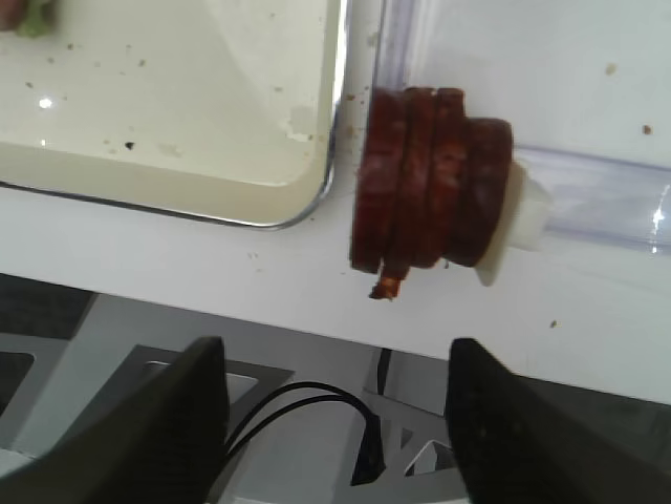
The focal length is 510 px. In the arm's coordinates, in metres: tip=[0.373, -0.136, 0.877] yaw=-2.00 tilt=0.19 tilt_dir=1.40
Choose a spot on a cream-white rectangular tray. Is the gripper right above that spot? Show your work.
Cream-white rectangular tray: at (190, 107)
Where the gripper would land: (364, 280)
Error right in the image ≈ -0.081 m
Error up in the image ≈ 0.040 m
Image right, in the arm's axes = (cos(yaw), sin(yaw)) = (cos(-2.00), sin(-2.00)) = (-0.416, -0.909)
Image up, in the arm's axes = (-sin(yaw), cos(yaw)) = (0.909, -0.416)
Move = error right × image right + error up × image up = -0.081 × (-0.416, -0.909) + 0.040 × (0.909, -0.416) = (0.070, 0.057) m
New position = tip + move = (0.373, -0.136) + (0.070, 0.057) = (0.443, -0.079) m
Length of the move = √(0.070² + 0.057²) = 0.090 m
Lined up (within 0.02 m)? 0.090 ≥ 0.02, so no
